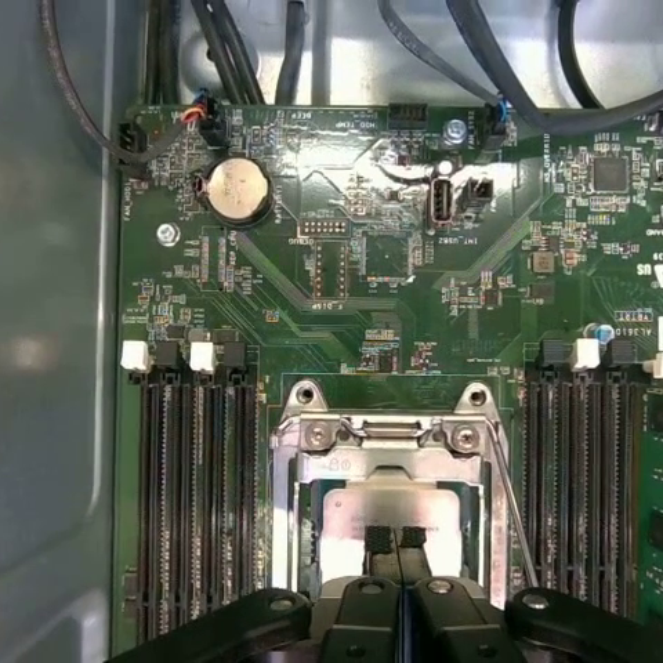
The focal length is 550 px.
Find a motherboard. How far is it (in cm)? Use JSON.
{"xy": [332, 263], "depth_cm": 18.0}
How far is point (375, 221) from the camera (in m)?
0.181
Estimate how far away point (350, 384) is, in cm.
17.9
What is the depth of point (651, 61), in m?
0.195
